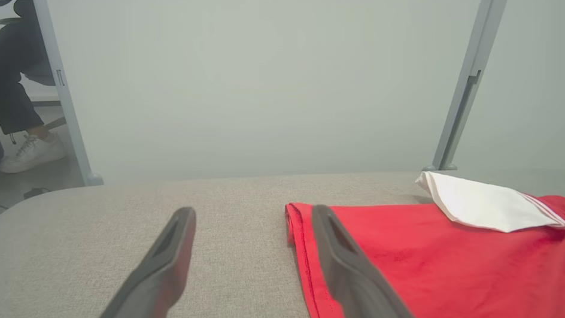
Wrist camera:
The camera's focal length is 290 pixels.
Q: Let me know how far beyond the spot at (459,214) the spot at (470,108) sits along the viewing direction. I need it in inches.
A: 20.1
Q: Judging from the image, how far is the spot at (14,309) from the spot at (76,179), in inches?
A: 50.7
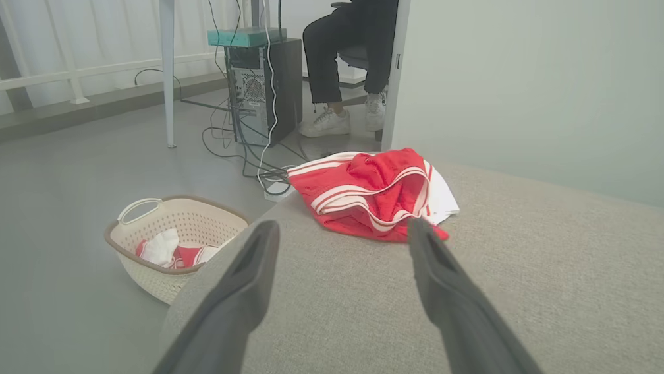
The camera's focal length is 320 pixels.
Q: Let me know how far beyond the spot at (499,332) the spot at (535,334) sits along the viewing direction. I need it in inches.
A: 7.5
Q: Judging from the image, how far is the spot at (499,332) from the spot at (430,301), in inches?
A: 0.8
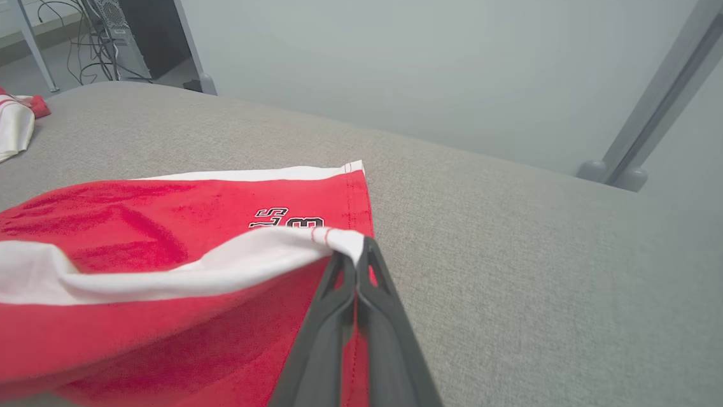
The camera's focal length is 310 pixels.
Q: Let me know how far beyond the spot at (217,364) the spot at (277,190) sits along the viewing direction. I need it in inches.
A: 4.4
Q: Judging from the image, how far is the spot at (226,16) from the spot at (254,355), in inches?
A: 31.4
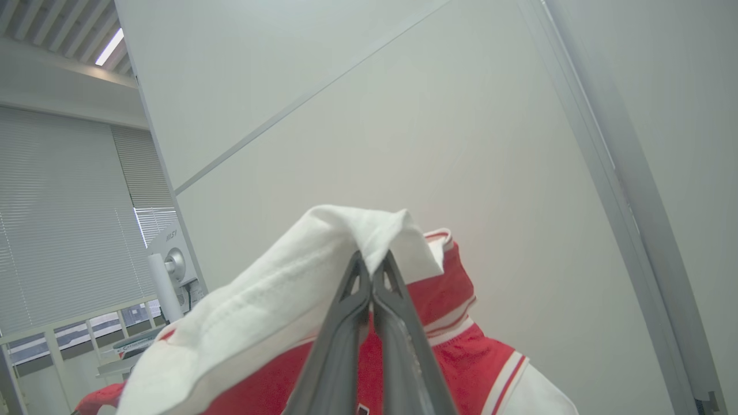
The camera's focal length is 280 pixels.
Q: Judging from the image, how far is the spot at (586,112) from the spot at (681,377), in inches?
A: 15.1
